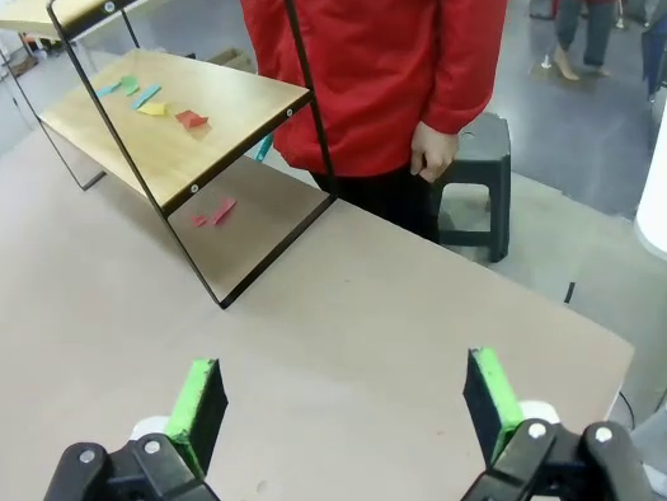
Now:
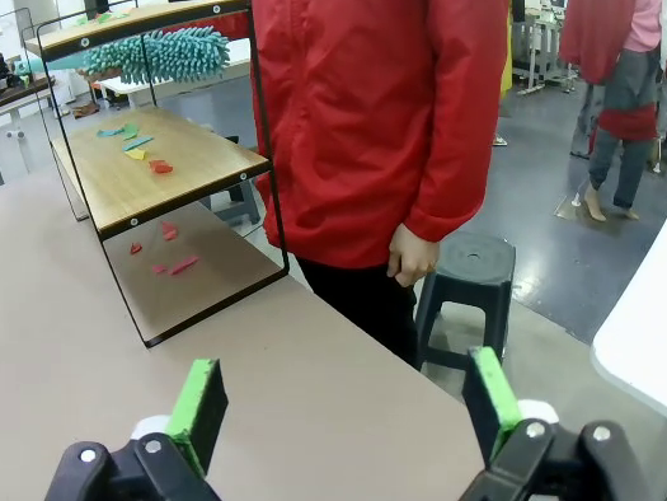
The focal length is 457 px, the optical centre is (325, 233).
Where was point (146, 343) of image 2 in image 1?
[221, 304]
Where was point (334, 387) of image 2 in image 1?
[428, 304]
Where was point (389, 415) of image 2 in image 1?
[487, 321]
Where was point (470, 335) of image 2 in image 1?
[471, 209]
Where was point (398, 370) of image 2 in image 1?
[480, 276]
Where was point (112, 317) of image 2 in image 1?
[170, 286]
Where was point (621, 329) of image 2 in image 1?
[658, 206]
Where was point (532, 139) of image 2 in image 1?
hidden
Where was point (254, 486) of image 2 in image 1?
[390, 421]
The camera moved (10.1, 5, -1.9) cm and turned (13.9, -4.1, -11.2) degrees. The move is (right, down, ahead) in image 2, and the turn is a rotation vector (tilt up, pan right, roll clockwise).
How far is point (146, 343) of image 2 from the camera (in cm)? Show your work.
Match in image 1: (221, 304)
Lens distortion: too large to triangulate
Estimated depth: about 49.2 cm
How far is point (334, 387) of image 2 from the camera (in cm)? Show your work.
Match in image 1: (428, 304)
Lens distortion: small
Corrected for the turn = (428, 304) rotated by (-13.9, 4.1, 11.2) degrees = (443, 451)
Shift in x = 443 - 334 = 109 px
Pixels from centre = 443 - 325 = 118 px
Depth = (focal length * move right - pixels from centre * move ahead) / shift = (457 * 10.1 - 118 * (-1.9)) / 109 = (4615.7 - (-224.2)) / 109 = 4839.9 / 109 = 44.4 cm
